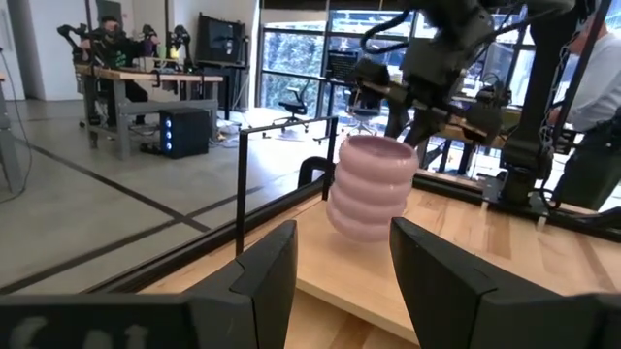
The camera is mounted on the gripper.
- Tell me if the ribbed mug would slide into a 0.04 m opening without touching the sides. Answer yes or no.
= No
- How long is the ribbed mug, measured along its longest visible side (meters)?
= 0.125
